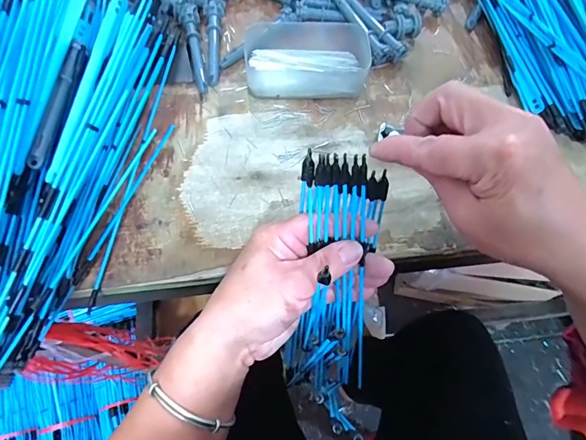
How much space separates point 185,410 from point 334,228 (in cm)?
14.2

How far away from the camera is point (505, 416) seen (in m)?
0.480

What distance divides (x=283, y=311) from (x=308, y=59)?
28.8 cm

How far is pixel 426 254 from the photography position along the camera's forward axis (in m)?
0.352

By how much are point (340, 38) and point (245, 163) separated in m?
0.172

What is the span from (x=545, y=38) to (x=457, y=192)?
29.5 cm

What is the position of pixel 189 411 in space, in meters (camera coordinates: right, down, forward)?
(-0.060, 0.112, 0.243)

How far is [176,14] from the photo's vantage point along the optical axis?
0.435 meters

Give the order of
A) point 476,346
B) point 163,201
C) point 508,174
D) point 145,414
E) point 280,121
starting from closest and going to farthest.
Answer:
point 508,174, point 145,414, point 163,201, point 280,121, point 476,346

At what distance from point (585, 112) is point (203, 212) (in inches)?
13.91

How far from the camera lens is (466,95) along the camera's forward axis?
0.707 ft

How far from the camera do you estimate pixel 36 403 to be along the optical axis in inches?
35.79

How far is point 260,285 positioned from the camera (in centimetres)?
25.4

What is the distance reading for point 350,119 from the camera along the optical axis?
40.7 cm

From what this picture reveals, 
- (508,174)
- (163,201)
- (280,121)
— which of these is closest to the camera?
(508,174)

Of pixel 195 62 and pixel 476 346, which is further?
pixel 476 346

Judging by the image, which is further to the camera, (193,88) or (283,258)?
(193,88)

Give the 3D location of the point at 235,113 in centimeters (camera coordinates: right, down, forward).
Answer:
(-5.5, -10.3, 40.3)

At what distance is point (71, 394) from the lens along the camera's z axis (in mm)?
911

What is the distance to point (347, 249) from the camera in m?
0.270

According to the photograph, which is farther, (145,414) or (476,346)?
(476,346)

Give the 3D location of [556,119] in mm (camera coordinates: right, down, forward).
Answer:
(255, -97, 403)

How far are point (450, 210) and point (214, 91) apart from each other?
0.277m
